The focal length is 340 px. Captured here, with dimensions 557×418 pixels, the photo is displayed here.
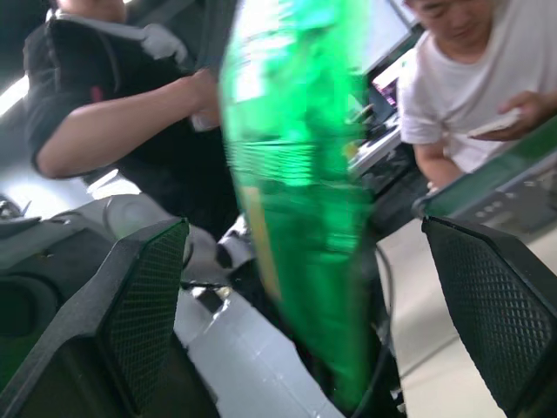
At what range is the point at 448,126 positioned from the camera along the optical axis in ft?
2.908

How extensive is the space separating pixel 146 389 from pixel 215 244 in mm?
386

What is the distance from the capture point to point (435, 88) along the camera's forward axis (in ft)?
2.804

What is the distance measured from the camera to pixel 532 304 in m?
0.060

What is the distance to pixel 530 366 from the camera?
0.200 feet

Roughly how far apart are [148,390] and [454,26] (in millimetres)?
882

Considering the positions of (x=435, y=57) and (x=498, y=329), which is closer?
(x=498, y=329)

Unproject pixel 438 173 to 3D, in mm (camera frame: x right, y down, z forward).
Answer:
(434, -91, 910)

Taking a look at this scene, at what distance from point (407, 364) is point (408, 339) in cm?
3.8

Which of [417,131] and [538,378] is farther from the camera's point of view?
[417,131]

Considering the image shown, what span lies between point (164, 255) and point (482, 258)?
0.072 m

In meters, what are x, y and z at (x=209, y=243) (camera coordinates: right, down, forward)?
(-0.083, 0.045, 0.439)

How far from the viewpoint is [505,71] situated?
2.660 feet

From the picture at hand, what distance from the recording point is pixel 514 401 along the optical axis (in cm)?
6.5

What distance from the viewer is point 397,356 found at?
15.63 inches

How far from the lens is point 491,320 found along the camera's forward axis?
72 millimetres

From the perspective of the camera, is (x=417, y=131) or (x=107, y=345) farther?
(x=417, y=131)
